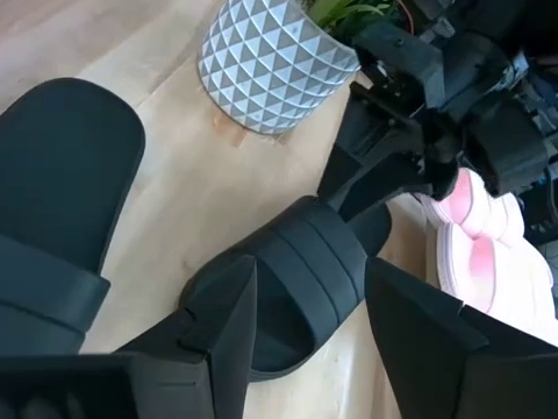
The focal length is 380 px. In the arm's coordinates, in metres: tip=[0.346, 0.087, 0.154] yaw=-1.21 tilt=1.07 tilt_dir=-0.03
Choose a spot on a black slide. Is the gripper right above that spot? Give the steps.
Black slide: at (305, 248)
Going straight down, the gripper lands at: (135, 366)
Error right in the image ≈ 0.083 m
Error up in the image ≈ 0.078 m
Image right, in the arm's axes = (cos(yaw), sin(yaw)) = (cos(-1.21), sin(-1.21)) = (0.353, -0.936)
Image up, in the arm's axes = (-sin(yaw), cos(yaw)) = (0.936, 0.353)
Move = error right × image right + error up × image up = 0.083 × (0.353, -0.936) + 0.078 × (0.936, 0.353) = (0.102, -0.050) m
New position = tip + move = (0.346, 0.087) + (0.102, -0.050) = (0.448, 0.037) m
Distance to move = √(0.102² + (-0.050)²) = 0.114 m
Lined up (within 0.02 m)? 0.114 ≥ 0.02, so no
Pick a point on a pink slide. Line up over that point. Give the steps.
Pink slide: at (493, 272)
Going straight down, the gripper lands at: (135, 366)
Error right in the image ≈ 0.303 m
Error up in the image ≈ 0.109 m
Image right, in the arm's axes = (cos(yaw), sin(yaw)) = (cos(-1.21), sin(-1.21)) = (0.353, -0.936)
Image up, in the arm's axes = (-sin(yaw), cos(yaw)) = (0.936, 0.353)
Move = error right × image right + error up × image up = 0.303 × (0.353, -0.936) + 0.109 × (0.936, 0.353) = (0.209, -0.245) m
New position = tip + move = (0.346, 0.087) + (0.209, -0.245) = (0.555, -0.158) m
Distance to move = √(0.209² + (-0.245)²) = 0.322 m
Lined up already (within 0.02 m)? 0.322 ≥ 0.02, so no
